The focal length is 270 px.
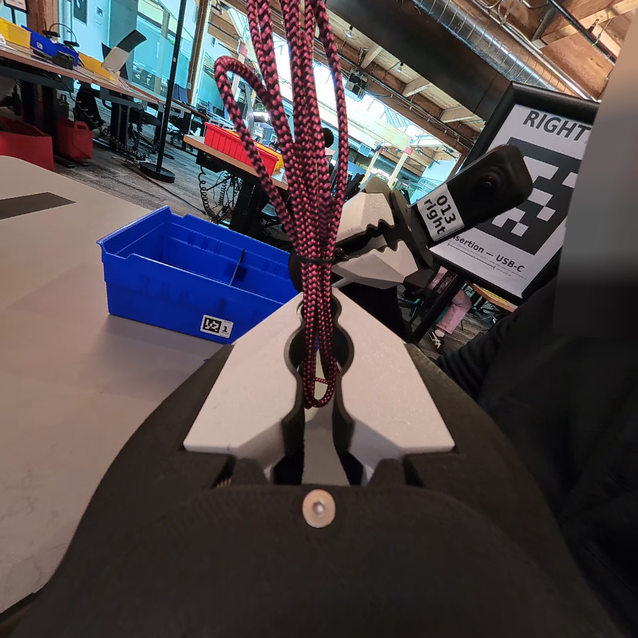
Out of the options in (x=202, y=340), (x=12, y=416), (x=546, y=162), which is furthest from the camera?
(x=546, y=162)

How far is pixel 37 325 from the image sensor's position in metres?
0.30

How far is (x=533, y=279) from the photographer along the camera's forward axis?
50.7cm

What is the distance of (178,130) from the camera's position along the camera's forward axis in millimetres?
4476

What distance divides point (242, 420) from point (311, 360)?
0.06 meters

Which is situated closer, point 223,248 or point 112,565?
point 112,565

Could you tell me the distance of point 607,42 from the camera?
2.71 m

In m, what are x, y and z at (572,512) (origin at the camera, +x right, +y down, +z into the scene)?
(0.205, 0.156, 0.216)

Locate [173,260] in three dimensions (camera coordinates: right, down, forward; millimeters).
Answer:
(-269, -109, 506)

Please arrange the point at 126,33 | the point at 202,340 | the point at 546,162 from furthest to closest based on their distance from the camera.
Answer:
the point at 126,33
the point at 546,162
the point at 202,340

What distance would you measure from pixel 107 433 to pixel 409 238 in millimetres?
313

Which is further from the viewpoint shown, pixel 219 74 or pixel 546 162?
pixel 546 162

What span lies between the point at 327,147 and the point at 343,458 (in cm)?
292.0

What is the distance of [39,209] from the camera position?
486 mm

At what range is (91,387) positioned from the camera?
273 mm

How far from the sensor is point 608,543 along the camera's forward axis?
0.20m

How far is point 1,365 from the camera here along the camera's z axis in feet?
0.84

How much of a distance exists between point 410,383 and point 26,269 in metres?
0.51

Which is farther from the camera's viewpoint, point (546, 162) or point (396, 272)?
point (546, 162)

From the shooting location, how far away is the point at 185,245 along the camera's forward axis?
498 millimetres

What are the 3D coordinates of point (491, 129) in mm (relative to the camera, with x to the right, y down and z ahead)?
(311, -338, 484)

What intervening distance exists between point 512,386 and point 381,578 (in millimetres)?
343

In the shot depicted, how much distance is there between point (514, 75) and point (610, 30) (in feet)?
2.48
